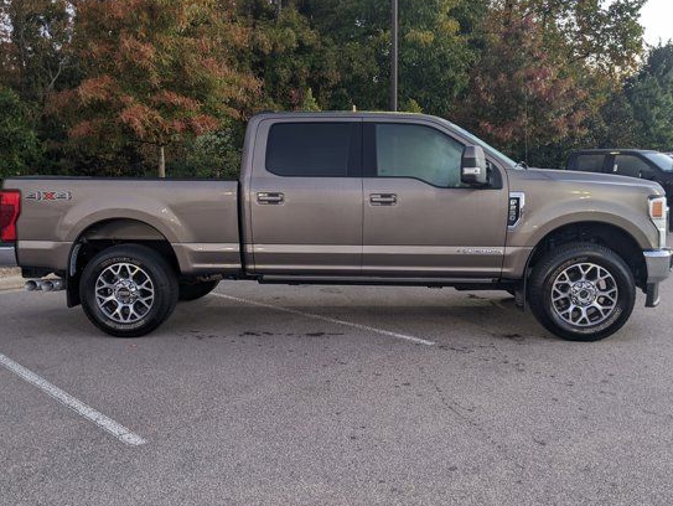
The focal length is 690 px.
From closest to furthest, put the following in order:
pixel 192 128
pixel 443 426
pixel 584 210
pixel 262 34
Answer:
pixel 443 426 → pixel 584 210 → pixel 192 128 → pixel 262 34

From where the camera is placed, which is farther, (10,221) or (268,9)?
(268,9)

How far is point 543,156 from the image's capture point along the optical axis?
27015mm

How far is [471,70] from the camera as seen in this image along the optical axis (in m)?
25.2

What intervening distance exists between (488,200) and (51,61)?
14459mm

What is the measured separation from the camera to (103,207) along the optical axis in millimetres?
6190

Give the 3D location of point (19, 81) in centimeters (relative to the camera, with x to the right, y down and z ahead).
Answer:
(-763, -413, 1662)

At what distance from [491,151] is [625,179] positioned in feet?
4.13

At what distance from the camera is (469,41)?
1091 inches

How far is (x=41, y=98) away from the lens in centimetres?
1638

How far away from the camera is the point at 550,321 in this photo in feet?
20.2

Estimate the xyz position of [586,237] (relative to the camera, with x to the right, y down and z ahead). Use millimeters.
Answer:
(2320, -144, 6439)

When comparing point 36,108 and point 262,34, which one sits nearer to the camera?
point 36,108

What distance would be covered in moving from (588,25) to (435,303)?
29.0 m

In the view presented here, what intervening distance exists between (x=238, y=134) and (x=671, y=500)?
18674 mm

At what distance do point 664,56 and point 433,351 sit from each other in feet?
250

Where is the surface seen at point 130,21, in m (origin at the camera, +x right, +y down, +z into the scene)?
(-3.76, -4.23, 12.64)

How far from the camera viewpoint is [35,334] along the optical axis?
6.58 metres

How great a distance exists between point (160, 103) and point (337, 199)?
8288 millimetres

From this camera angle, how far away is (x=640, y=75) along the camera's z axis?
164 ft

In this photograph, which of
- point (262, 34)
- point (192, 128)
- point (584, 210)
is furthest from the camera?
point (262, 34)

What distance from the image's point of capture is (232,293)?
28.3 feet

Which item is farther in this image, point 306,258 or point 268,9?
point 268,9
